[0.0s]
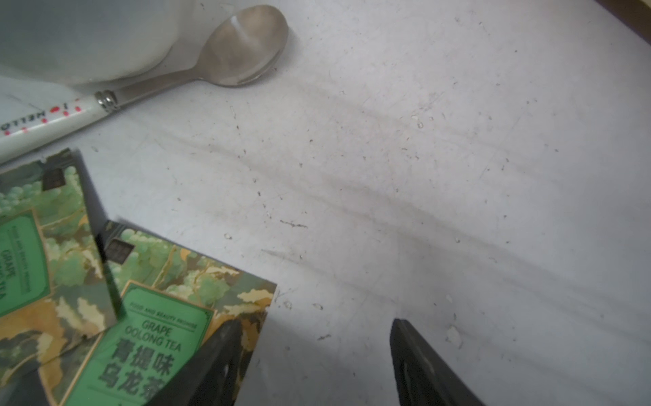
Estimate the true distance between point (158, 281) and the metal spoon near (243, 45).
Around 4.5 inches.
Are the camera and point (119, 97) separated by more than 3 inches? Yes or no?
Yes.
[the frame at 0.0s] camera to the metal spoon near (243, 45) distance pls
Around 4.6 inches.
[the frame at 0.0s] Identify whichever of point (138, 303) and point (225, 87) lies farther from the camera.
Point (225, 87).
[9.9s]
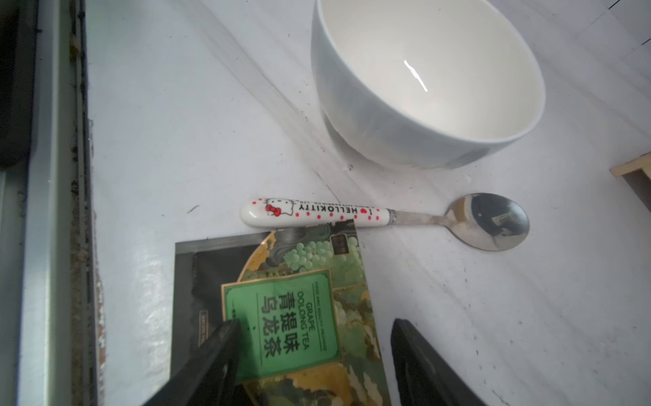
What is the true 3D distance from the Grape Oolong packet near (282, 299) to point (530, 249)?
Around 6.9 inches.
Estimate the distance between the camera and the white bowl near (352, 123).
Around 4.0 inches.
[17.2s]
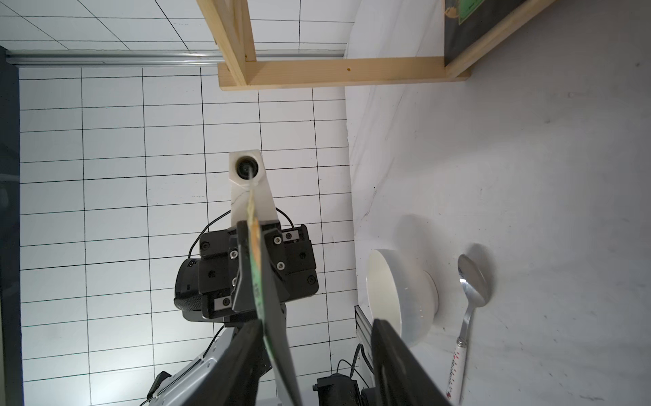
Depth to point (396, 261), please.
Around 11.0 inches.
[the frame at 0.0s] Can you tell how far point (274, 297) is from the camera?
Around 4.0 inches.
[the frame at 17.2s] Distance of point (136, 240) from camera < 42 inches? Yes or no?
Yes.
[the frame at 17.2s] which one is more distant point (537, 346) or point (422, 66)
Point (422, 66).
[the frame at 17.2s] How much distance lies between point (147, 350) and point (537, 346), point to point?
Around 33.3 inches.
